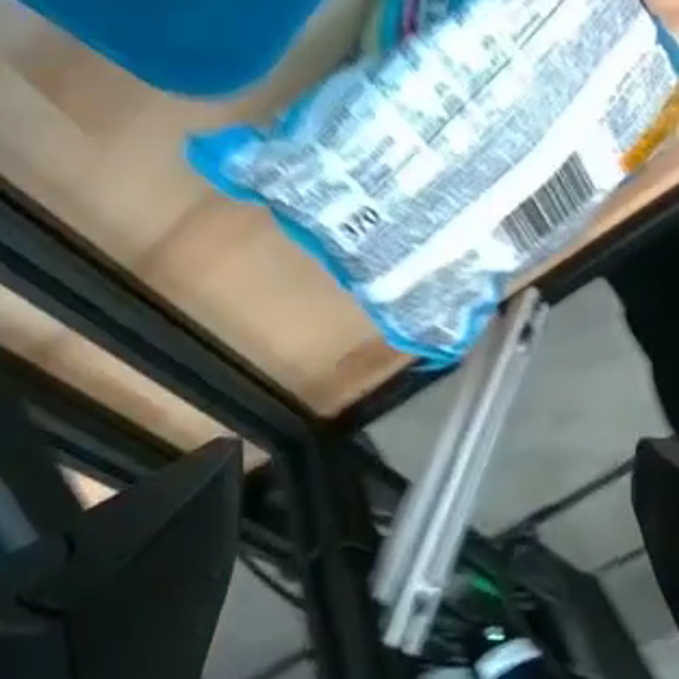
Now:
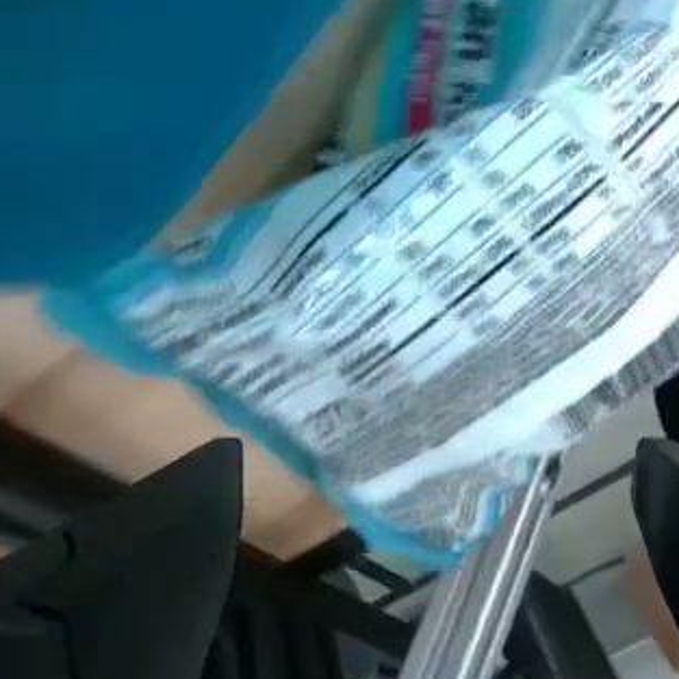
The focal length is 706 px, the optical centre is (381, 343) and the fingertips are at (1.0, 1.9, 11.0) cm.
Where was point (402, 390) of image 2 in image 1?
[401, 201]
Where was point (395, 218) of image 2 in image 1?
[391, 87]
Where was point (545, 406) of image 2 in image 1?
[491, 217]
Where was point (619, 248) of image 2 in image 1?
[526, 104]
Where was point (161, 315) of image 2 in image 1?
[256, 156]
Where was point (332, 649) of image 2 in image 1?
[364, 494]
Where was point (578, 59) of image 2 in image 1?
out of view
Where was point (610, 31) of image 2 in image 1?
out of view
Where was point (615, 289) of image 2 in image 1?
[526, 131]
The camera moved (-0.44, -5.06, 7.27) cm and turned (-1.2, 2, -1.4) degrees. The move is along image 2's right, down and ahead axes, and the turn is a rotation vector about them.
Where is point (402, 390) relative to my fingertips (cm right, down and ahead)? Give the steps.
Match in image 1: (401, 201)
Lens distortion: small
Corrected for the turn = (401, 201) rotated by (1.2, -2, 1.4) degrees = (380, 186)
Disparity in y = 186 − 390 = -204 px
Pixels from centre = 186 − 343 = -157 px
Depth = (focal length × move down − pixels from centre × move ahead) ÷ disparity = (706 × (-5.06) − (-157) × 7.27) ÷ (-204) = (-3572.36 − (-1141.39)) ÷ (-204) = -2430.97 ÷ (-204) = 11.9 cm
Right of the camera = (x − centre x) × depth ÷ focal length = (402 − 381) × 11.9 ÷ 706 = 0.4 cm
Down from the camera = (y − centre y) × depth ÷ focal length = (390 − 343) × 11.9 ÷ 706 = 0.8 cm
Offset = (right, down, depth) − fingertips = (0.4, 0.8, 11.9) − (1.0, 1.9, 11.0) = (-0.6, -1.1, 0.9) cm
Between the fingers? maybe
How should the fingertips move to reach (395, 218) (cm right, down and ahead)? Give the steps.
Match in image 1: (391, 87)
Lens distortion: small
Corrected for the turn = (391, 87) rotated by (1.2, -2, 1.4) degrees = (373, 70)
Disparity in y = 70 − 218 = -148 px
Pixels from centre = 70 − 343 = -273 px
Depth = (focal length × move down − pixels from centre × move ahead) ÷ disparity = (706 × (-5.06) − (-273) × 7.27) ÷ (-148) = (-3572.36 − (-1984.71)) ÷ (-148) = -1587.65 ÷ (-148) = 10.7 cm
Right of the camera = (x − centre x) × depth ÷ focal length = (395 − 381) × 10.7 ÷ 706 = 0.2 cm
Down from the camera = (y − centre y) × depth ÷ focal length = (218 − 343) × 10.7 ÷ 706 = -1.9 cm
Offset = (right, down, depth) − fingertips = (0.2, -1.9, 10.7) − (1.0, 1.9, 11.0) = (-0.8, -3.8, -0.3) cm
Between the fingers? no
